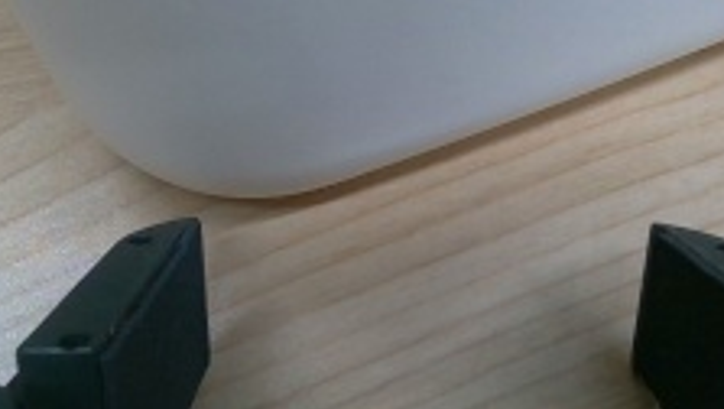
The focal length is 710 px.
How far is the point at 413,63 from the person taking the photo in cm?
9.5

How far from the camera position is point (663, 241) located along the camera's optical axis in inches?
3.37

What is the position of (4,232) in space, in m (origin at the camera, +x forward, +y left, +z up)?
(0.116, 0.059, -0.005)

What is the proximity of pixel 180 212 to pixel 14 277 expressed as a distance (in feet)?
0.092

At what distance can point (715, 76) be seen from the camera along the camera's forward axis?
0.139 metres

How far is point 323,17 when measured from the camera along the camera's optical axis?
0.268 ft

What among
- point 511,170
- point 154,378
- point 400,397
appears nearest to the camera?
point 154,378

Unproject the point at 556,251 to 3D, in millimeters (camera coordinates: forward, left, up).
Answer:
(117, -32, -8)

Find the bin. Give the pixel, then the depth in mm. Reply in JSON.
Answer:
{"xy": [511, 1], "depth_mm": 93}

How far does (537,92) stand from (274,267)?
0.051 metres

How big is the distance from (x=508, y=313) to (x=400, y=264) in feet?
0.061

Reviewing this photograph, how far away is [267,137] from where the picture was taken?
0.098 meters

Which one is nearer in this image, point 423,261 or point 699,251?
point 699,251

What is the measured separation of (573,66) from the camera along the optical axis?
0.113 m

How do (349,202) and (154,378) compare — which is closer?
(154,378)

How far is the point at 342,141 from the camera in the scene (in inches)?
4.06

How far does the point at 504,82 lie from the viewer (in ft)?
0.355

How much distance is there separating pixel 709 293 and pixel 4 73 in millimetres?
125
